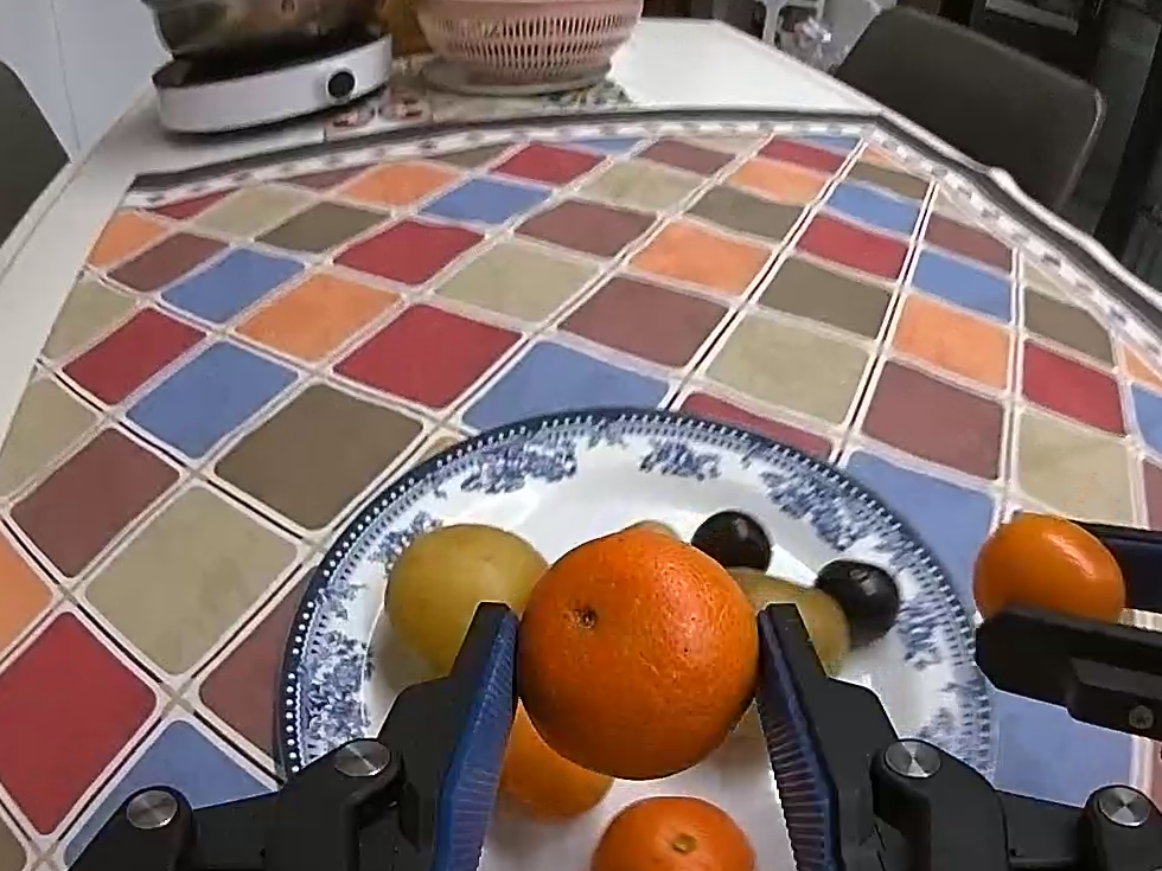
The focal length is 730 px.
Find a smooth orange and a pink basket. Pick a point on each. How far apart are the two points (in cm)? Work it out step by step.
Smooth orange: at (633, 629), depth ≈ 10.0 cm
Pink basket: at (548, 36), depth ≈ 56.8 cm
Offset in the image plane ≈ 38.7 cm
Depth offset = 56.8 − 10.0 = 46.8 cm
Distance = √(offset in the image plane² + depth offset²) = √(38.7² + 46.8²) = 60.7 cm
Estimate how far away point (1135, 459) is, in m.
0.312
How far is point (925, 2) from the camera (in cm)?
154.3
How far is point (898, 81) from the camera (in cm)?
74.7
